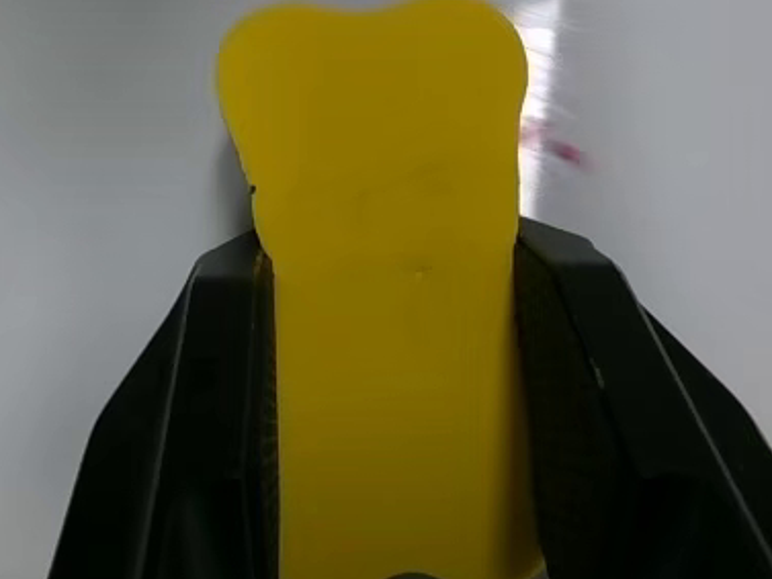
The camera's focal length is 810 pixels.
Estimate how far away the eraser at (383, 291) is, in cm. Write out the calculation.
Real span: about 6.0 cm
Edges: (367, 10), (400, 574)
Span in the image = sqrt((400 - 367)^2 + (574 - 10)^2) = 565 px
Distance = focal length * real span / span in the image = 810 * 6.0 / 565 = 8.6 cm
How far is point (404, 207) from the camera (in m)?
0.09
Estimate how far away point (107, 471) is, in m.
0.06
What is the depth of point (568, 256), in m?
0.08
